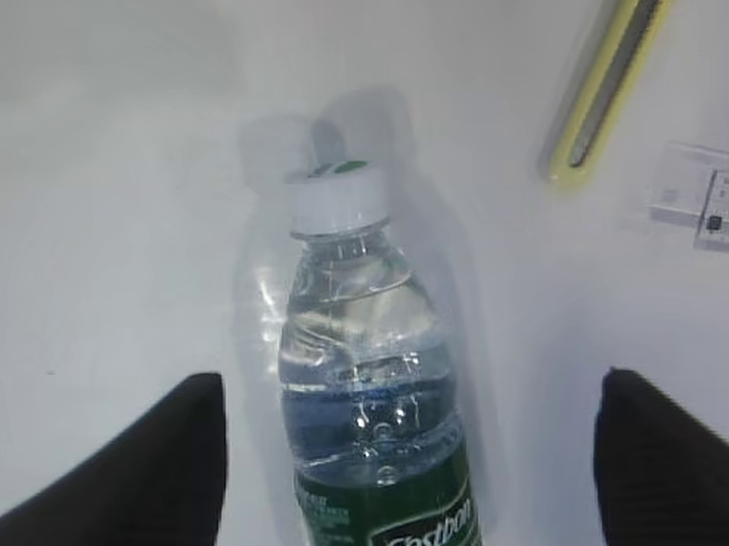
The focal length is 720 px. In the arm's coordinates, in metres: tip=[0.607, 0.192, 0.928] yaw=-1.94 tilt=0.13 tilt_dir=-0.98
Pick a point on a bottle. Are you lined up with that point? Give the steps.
Bottle: pixel (369, 403)
Where the gripper would land: (383, 254)
Gap right in the image ≈ -0.004 m
Gap up in the image ≈ -0.045 m
Image right, in the arm's axes = (cos(yaw), sin(yaw)) = (cos(-1.94), sin(-1.94)) = (-0.361, -0.933)
Image up, in the arm's axes = (-sin(yaw), cos(yaw)) = (0.933, -0.361)
Move = gap right × image right + gap up × image up = -0.004 × (-0.361, -0.933) + (-0.045) × (0.933, -0.361) = (-0.041, 0.020) m
Target = tip + move = (0.607, 0.192) + (-0.041, 0.020) = (0.566, 0.212) m
Length of the move = √((-0.041)² + 0.020²) = 0.046 m
Lined up (within 0.02 m)? 0.046 ≥ 0.02, so no
